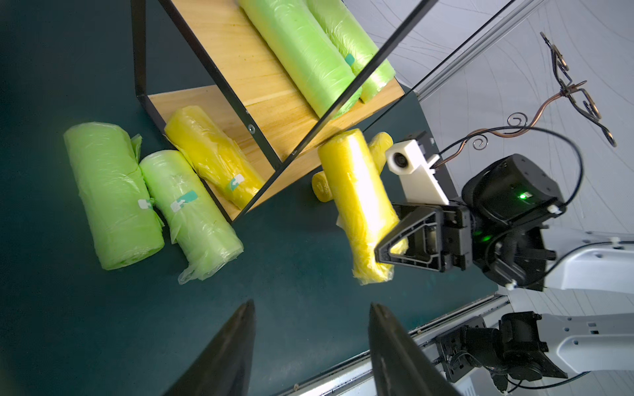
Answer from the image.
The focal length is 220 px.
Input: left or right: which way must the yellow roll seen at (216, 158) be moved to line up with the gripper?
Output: right
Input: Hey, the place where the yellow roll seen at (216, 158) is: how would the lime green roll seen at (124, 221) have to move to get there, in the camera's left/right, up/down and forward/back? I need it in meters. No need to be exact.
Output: 0.06 m to the right, 0.06 m up and 0.06 m forward
